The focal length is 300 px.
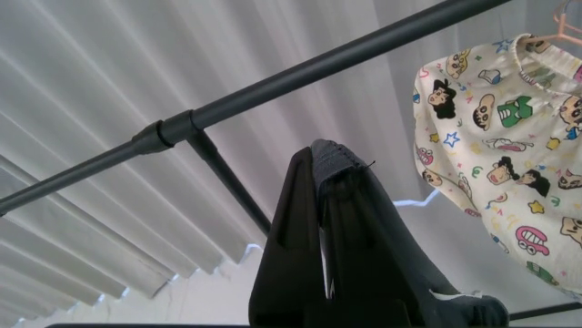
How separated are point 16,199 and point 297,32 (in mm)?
758

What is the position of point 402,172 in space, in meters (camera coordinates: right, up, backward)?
(0.486, -0.019, -1.264)

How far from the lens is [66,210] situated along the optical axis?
1.235m

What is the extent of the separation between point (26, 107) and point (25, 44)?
0.218 meters

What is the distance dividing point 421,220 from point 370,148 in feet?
1.352

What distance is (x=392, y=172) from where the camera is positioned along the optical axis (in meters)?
1.269

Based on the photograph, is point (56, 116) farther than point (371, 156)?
No

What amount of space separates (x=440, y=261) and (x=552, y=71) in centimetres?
98.9

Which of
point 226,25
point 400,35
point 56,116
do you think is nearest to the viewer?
point 400,35

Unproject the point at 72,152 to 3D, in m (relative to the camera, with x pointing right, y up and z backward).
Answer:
(-0.781, 0.057, -1.042)

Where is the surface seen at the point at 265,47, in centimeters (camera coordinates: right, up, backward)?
(-7.2, 36.5, -88.8)

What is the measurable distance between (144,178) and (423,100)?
102.8 centimetres

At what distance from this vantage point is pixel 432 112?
1.712 feet

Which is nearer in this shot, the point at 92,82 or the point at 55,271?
the point at 92,82

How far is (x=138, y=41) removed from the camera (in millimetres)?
818

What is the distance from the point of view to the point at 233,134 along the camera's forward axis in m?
1.090

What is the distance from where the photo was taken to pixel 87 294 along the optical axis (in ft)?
5.480

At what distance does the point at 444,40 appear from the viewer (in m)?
0.884

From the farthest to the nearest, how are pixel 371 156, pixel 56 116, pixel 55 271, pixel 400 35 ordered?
pixel 55 271 → pixel 371 156 → pixel 56 116 → pixel 400 35

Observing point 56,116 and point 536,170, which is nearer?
point 536,170

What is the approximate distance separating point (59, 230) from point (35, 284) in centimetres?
58.5

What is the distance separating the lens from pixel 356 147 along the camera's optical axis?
1157 mm

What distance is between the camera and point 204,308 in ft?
4.712
